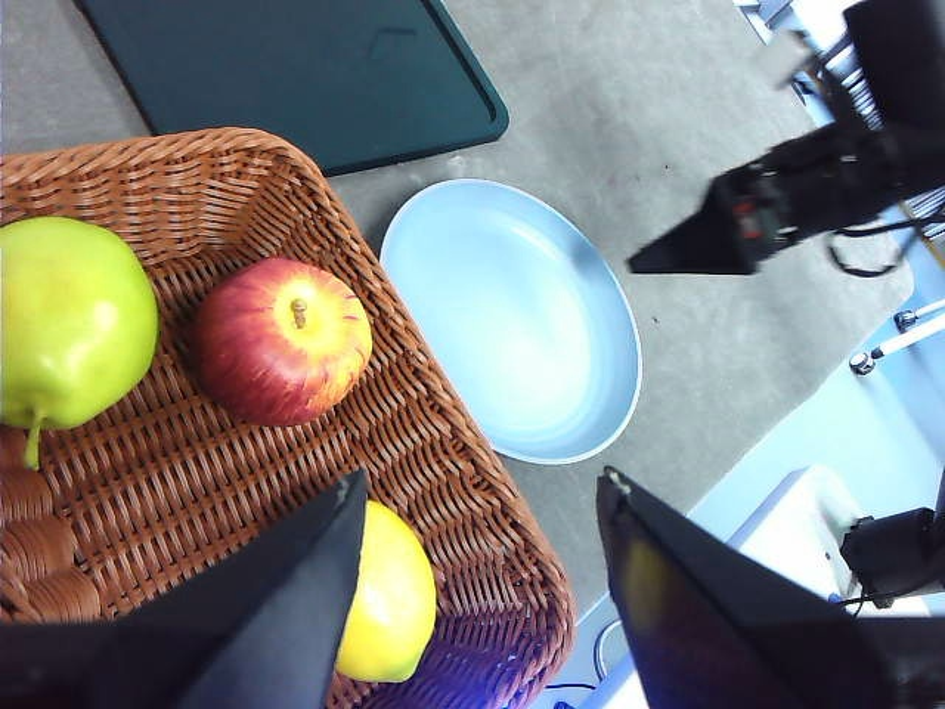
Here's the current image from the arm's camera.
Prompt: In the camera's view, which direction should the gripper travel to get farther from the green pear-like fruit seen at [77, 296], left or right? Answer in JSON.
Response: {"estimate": "right"}

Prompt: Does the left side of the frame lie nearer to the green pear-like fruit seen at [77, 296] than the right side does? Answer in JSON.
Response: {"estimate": "yes"}

